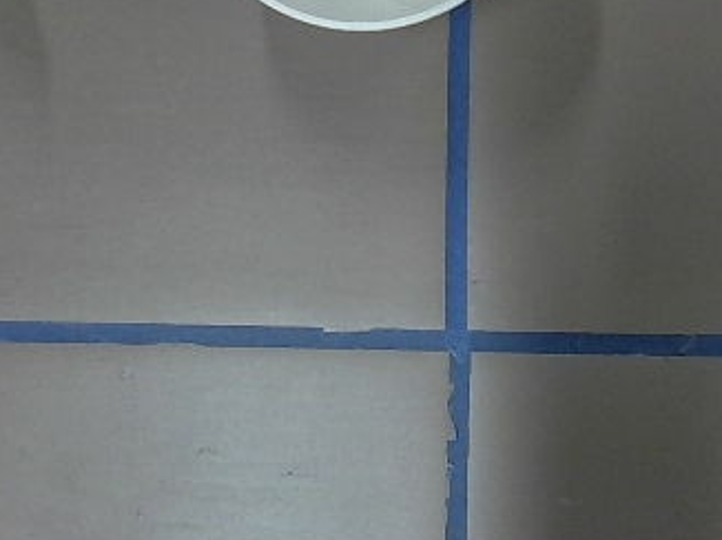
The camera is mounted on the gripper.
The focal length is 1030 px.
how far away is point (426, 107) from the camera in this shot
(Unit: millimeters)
467 mm
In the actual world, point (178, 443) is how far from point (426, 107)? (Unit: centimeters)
19.6 cm
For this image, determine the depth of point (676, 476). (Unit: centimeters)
46.3 cm
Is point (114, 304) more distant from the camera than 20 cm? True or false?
true
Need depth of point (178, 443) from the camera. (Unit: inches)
19.3 in
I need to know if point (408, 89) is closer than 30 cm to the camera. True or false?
false
